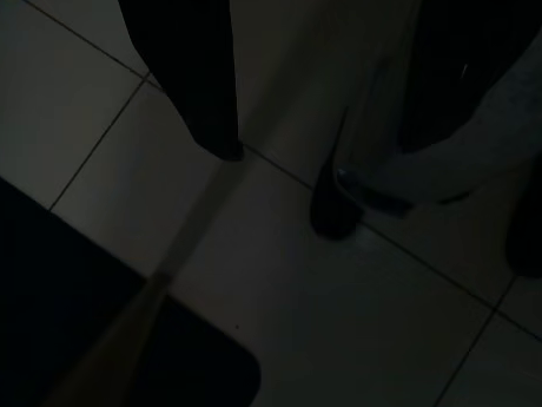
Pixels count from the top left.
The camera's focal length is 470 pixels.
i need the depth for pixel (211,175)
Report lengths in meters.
0.655
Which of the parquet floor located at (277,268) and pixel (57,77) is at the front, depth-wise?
No parquet floor in view
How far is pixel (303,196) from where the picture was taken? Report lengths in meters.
0.639
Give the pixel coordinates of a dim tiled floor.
(375,366)
